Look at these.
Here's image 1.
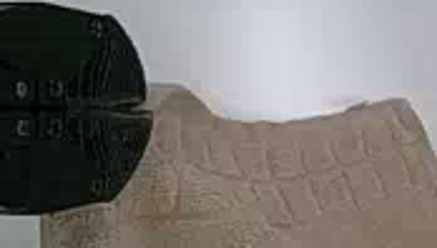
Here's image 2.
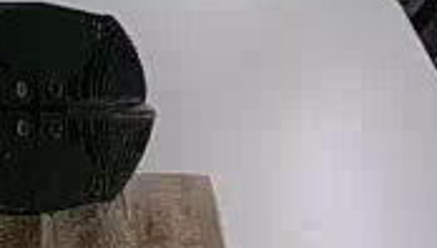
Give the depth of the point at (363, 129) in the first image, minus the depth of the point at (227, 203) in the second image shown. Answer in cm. 8.1 centimetres
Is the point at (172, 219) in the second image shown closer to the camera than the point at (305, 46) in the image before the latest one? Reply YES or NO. YES
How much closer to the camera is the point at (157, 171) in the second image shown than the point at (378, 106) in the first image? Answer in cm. 10.3 centimetres
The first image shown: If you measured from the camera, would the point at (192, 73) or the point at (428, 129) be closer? the point at (192, 73)
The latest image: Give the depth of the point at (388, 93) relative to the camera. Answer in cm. 39.8 centimetres
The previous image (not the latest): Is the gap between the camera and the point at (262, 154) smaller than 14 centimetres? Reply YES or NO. NO
